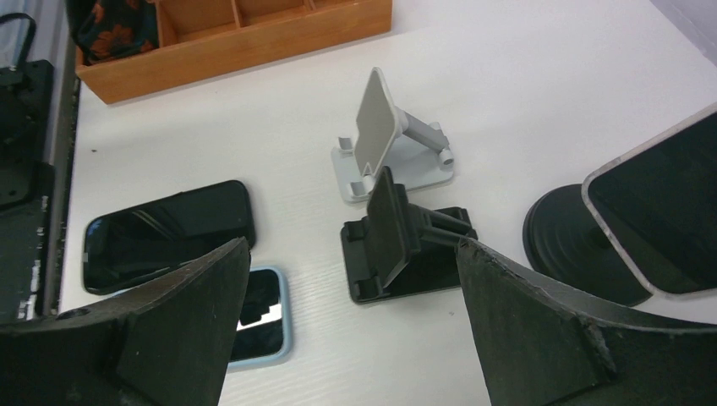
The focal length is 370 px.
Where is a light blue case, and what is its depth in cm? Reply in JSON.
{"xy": [272, 359], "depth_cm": 27.8}
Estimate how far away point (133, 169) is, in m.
0.371
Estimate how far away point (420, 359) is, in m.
0.283
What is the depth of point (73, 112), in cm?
41.3
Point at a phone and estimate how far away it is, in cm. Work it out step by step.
Pixel: (262, 340)
Endpoints: (257, 366), (279, 270)
Size in the image = √((279 - 257)² + (366 - 270)²) = 98 px
Real size ≈ 7.5 cm
Distance = focal length × real size / size in the image = 370 × 7.5 / 98 = 28.3 cm
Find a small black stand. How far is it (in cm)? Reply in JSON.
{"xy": [402, 241], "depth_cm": 22.1}
